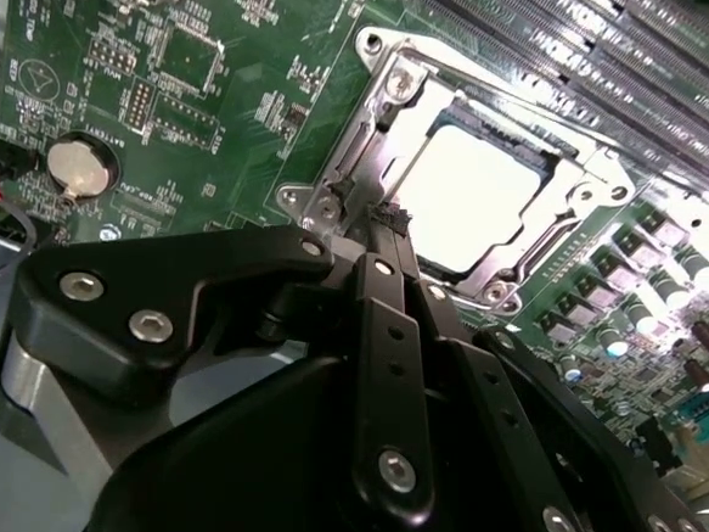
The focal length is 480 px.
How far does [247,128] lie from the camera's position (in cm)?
15.2

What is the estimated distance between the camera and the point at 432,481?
0.065 metres

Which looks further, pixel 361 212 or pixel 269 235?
pixel 361 212

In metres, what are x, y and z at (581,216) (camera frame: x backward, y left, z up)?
(-0.160, -0.075, 0.016)

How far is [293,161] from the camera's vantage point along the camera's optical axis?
15.7cm

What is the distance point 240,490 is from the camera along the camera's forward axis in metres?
0.059

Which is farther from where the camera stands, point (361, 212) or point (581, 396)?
point (581, 396)

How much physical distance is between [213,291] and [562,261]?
0.444 feet

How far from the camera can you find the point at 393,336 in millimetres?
95

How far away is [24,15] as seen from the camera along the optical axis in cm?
13.4

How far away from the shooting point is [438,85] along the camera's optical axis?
0.137 metres

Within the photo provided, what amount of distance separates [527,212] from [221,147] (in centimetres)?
10.2

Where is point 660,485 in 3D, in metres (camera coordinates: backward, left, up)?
(-0.091, -0.058, -0.041)

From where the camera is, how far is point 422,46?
135mm

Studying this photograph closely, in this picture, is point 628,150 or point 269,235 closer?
point 269,235

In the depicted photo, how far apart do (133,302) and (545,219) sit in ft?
0.435

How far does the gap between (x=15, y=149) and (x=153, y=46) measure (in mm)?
62

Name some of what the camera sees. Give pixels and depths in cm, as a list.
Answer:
- round coin battery [76, 163]: 15.3 cm
